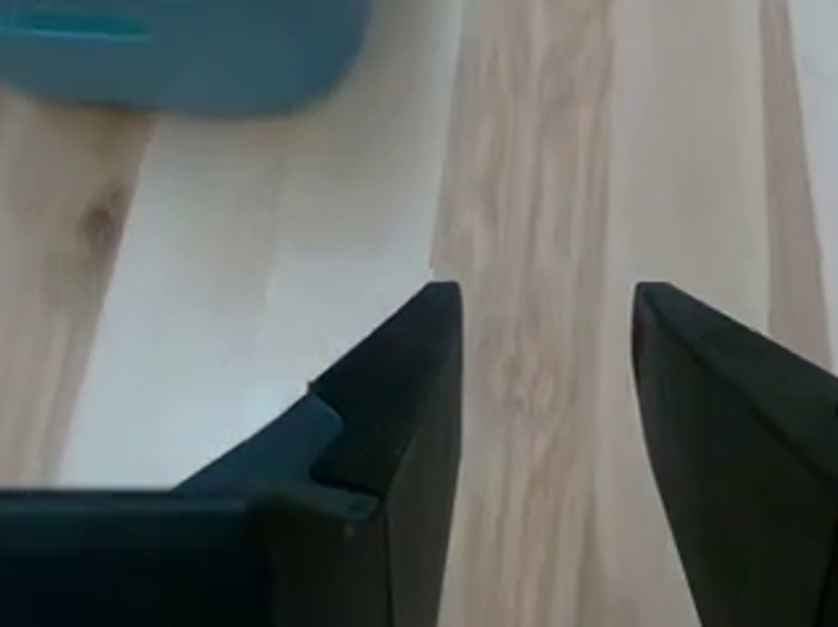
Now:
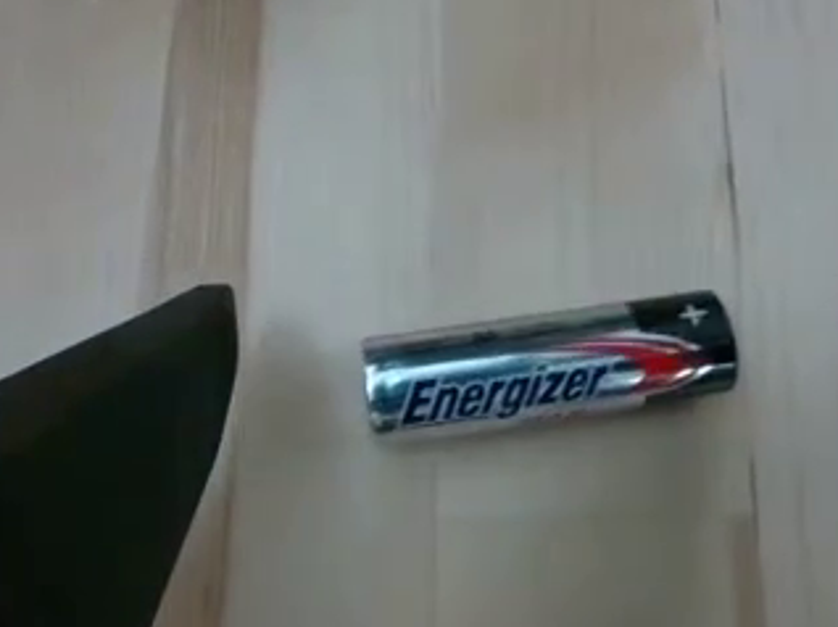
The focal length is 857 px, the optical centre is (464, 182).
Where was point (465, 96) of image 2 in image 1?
out of view
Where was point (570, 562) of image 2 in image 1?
out of view
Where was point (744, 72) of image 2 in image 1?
out of view
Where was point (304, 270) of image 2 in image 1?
out of view
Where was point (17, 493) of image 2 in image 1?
on the gripper
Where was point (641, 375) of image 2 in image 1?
out of view
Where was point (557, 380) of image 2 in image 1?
out of view
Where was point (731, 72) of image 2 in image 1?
out of view
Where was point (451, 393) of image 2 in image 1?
out of view
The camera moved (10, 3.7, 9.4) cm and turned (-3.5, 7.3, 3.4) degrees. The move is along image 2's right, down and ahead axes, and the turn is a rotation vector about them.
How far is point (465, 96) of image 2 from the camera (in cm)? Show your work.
In image 1: out of view, so can't triangulate
Estimated depth ≈ 13.8 cm
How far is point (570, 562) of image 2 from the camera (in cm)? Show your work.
In image 1: out of view, so can't triangulate
Estimated depth ≈ 11.6 cm
